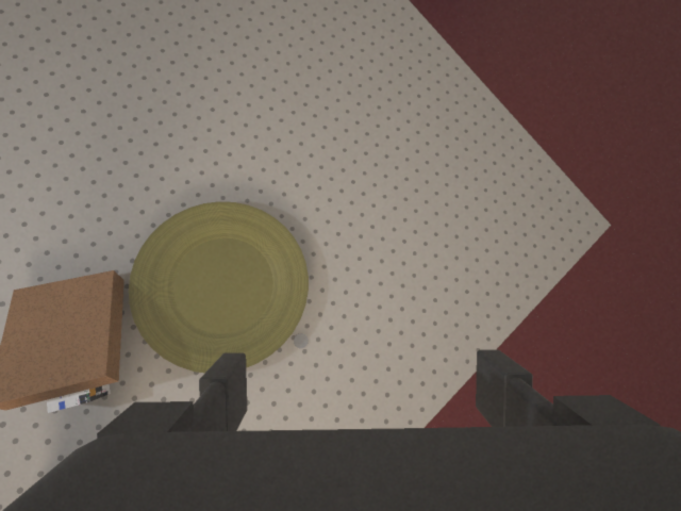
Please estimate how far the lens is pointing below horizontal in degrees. 76
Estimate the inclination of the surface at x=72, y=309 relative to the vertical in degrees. 68
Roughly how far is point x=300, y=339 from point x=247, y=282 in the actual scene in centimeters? 11.0
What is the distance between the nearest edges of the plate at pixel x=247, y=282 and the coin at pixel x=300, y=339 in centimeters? 1.8
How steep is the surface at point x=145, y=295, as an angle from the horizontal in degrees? 18
